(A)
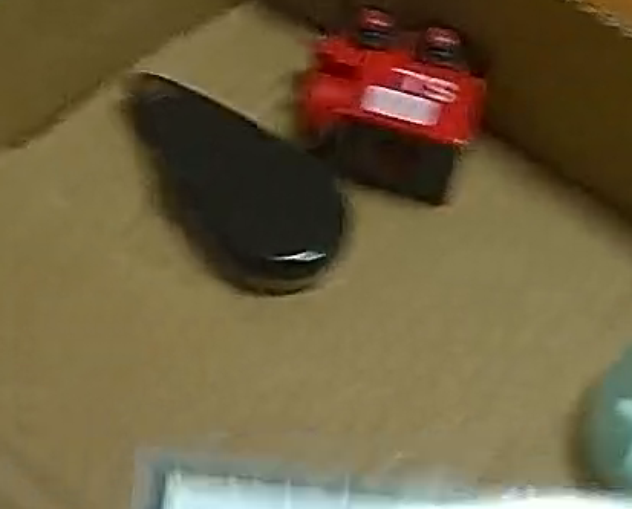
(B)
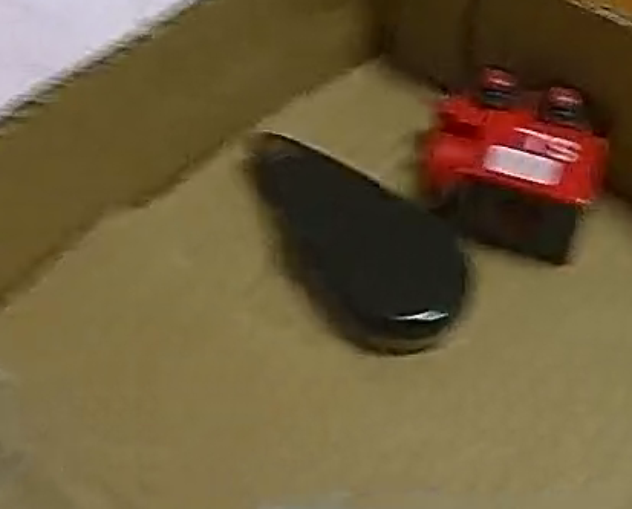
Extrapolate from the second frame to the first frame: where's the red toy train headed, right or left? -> Left.
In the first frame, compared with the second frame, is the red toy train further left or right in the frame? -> Left.
